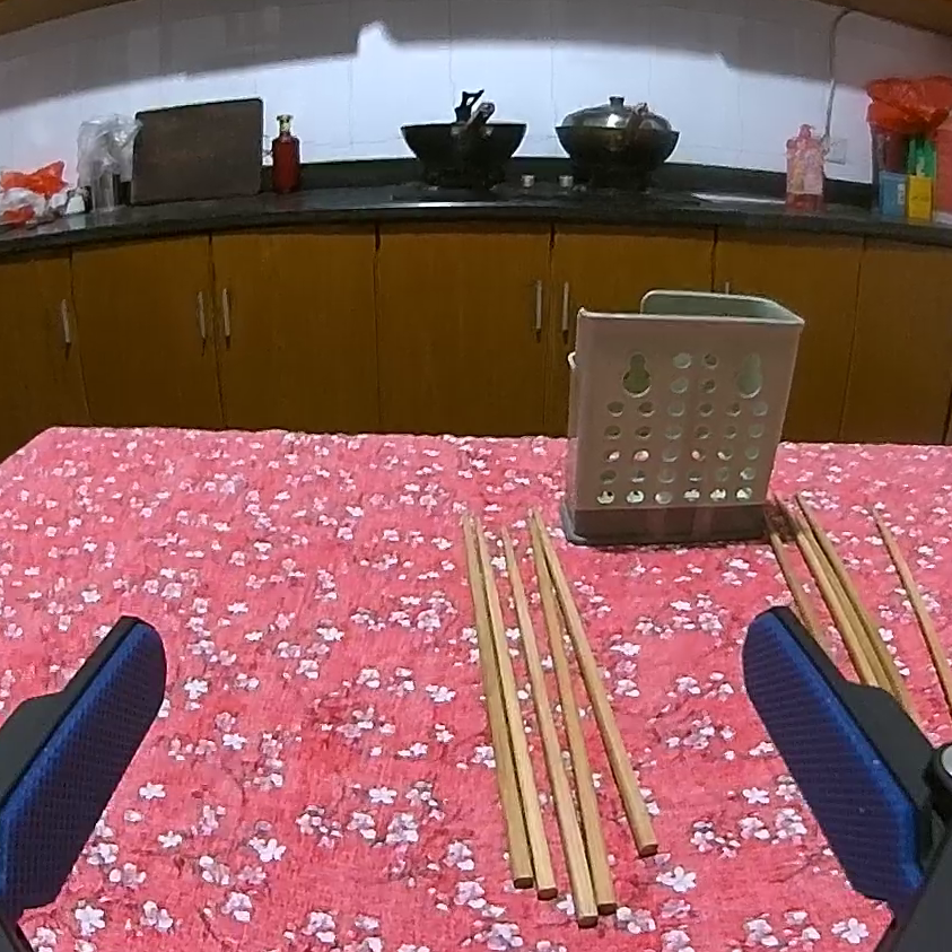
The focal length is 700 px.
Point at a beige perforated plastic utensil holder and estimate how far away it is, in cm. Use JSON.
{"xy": [680, 385], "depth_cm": 38.0}
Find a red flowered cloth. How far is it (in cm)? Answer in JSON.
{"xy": [290, 931], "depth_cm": 17.8}
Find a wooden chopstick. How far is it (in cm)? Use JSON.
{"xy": [560, 584], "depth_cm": 36.7}
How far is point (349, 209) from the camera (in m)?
1.446
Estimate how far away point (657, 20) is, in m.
1.791
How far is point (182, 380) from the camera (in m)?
1.568
